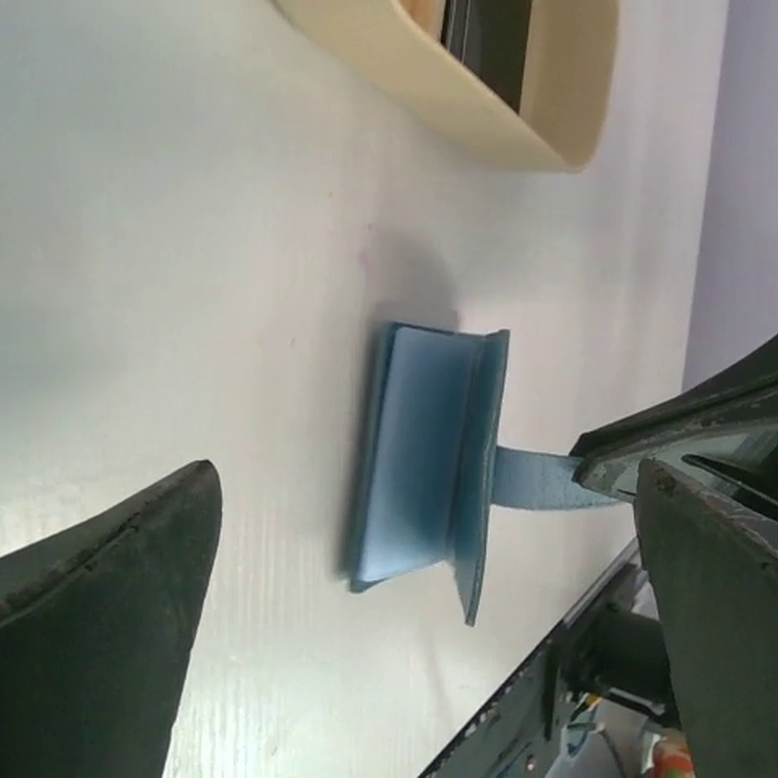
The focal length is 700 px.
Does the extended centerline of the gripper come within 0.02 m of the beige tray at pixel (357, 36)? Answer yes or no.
no
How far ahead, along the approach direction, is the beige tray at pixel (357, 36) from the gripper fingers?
118 mm
